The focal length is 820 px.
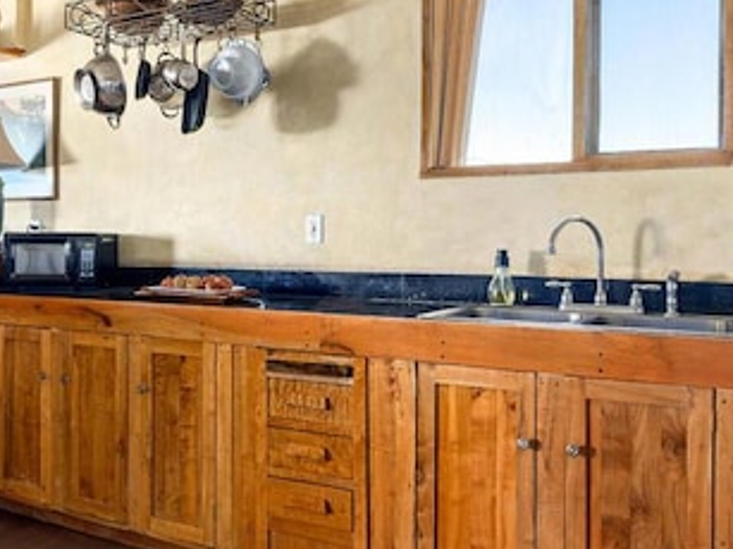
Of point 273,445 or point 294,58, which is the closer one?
point 273,445

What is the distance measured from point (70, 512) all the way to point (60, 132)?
176cm

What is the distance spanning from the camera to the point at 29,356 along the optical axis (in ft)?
9.58

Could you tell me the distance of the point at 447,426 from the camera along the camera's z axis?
219cm

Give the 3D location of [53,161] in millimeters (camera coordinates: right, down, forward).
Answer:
(-1461, -529, 3653)

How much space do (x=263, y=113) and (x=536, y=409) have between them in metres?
1.65

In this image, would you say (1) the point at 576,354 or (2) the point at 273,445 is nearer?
(1) the point at 576,354

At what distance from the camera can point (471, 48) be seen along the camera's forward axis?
9.24 ft

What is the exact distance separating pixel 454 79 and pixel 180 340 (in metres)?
1.28

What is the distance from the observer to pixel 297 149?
3.08 metres

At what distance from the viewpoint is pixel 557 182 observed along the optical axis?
2.65 meters

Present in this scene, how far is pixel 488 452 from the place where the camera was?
2149mm

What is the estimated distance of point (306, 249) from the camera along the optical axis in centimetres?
307

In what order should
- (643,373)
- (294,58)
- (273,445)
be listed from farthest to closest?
(294,58)
(273,445)
(643,373)

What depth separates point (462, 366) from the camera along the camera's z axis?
2171 millimetres

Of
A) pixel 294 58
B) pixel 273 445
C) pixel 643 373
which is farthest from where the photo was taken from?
pixel 294 58

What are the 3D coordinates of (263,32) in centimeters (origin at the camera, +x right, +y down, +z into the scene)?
(-41, -95, 314)

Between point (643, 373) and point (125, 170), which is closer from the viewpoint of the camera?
point (643, 373)

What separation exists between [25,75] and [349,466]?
2613 mm

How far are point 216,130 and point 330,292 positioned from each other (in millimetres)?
839

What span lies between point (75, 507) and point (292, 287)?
1113 mm

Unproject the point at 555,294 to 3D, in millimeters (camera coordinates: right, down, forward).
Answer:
(575, 62, 2622)

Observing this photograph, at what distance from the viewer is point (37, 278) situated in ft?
10.6
